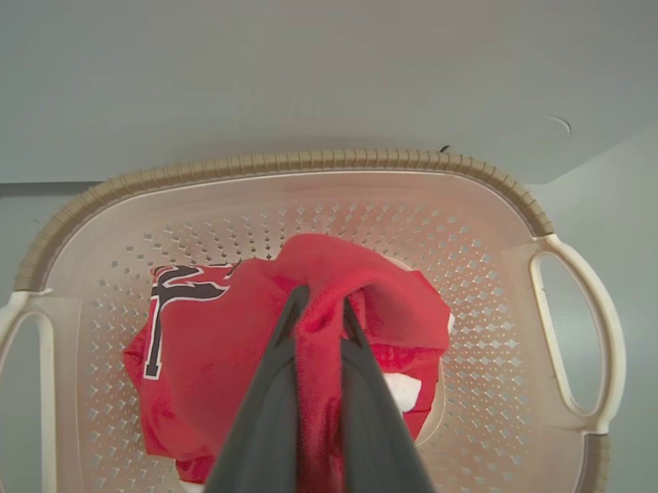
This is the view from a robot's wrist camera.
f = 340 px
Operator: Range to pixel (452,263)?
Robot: 0.234 m.
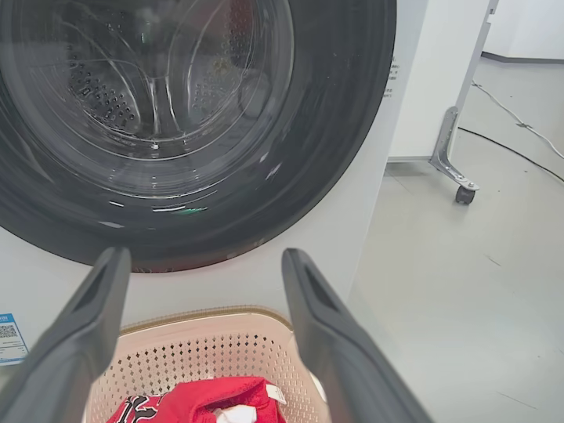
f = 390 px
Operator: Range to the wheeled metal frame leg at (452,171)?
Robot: 1.215 m.
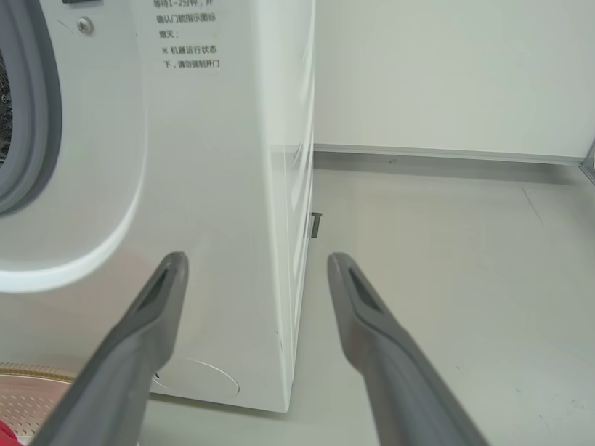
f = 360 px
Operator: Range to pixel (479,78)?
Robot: 0.714 m.
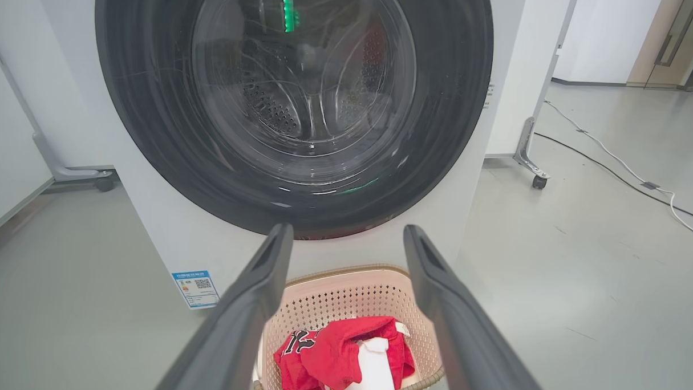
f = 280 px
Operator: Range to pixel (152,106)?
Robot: 0.327 m.
